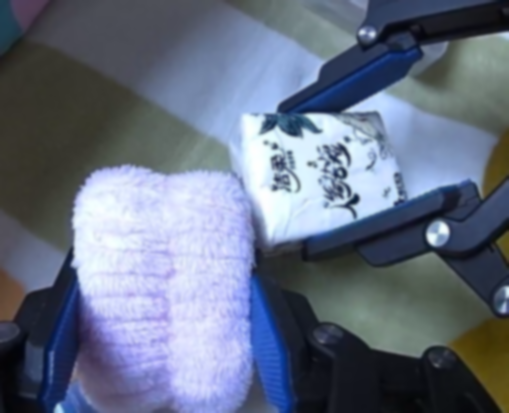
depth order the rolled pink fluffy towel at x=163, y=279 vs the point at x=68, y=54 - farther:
the point at x=68, y=54
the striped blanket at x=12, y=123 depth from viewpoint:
6 in
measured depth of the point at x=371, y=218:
5 in
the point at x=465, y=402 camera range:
3 in
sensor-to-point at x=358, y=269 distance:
7 in
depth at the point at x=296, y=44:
8 in
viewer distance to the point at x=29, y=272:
5 in
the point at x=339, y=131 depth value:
6 in
